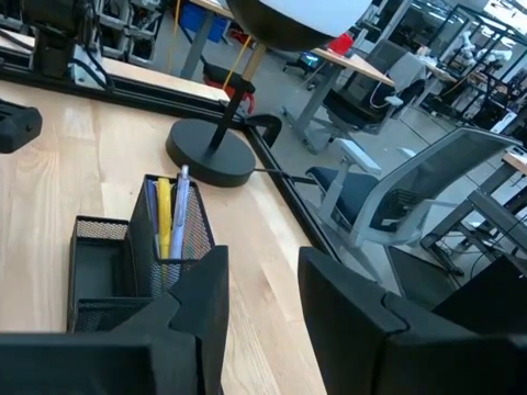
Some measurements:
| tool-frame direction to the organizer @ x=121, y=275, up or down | down |
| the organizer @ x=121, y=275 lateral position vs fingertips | left by 12 cm |
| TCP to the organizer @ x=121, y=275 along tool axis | 21 cm |
